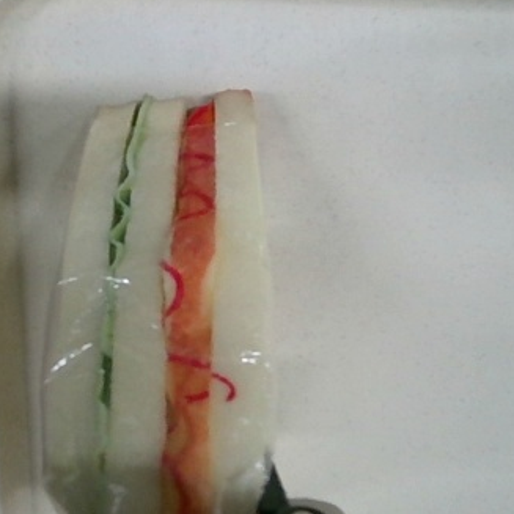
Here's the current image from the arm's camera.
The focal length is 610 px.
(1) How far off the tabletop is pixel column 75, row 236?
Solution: ~54 millimeters
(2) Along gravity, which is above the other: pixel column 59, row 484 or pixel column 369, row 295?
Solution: Pixel column 59, row 484
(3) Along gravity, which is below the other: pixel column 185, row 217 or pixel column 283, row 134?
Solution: Pixel column 283, row 134
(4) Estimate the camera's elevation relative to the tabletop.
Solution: ~193 millimeters
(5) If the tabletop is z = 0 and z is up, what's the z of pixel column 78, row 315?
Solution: ~68 millimeters
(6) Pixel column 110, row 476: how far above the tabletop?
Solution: ~92 millimeters
